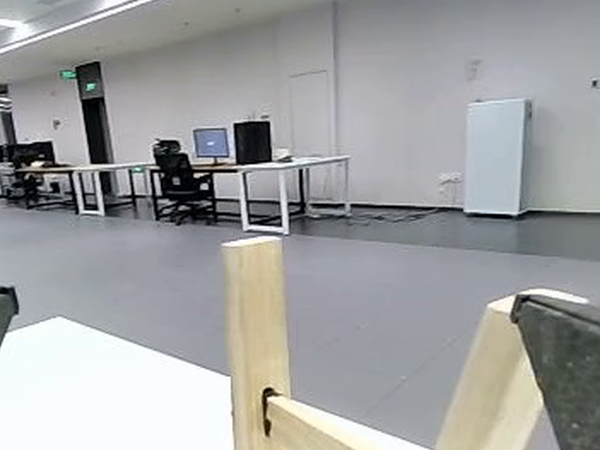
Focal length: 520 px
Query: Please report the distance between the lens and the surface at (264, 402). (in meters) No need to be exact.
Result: approximately 0.31 m
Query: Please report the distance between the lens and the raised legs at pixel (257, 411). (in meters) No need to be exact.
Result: approximately 0.31 m
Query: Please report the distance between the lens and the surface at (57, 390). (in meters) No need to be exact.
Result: approximately 0.62 m
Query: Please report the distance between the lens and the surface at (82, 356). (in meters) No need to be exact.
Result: approximately 0.72 m
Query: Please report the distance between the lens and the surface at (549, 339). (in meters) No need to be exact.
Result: approximately 0.09 m
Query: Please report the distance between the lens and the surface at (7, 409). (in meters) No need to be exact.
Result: approximately 0.58 m
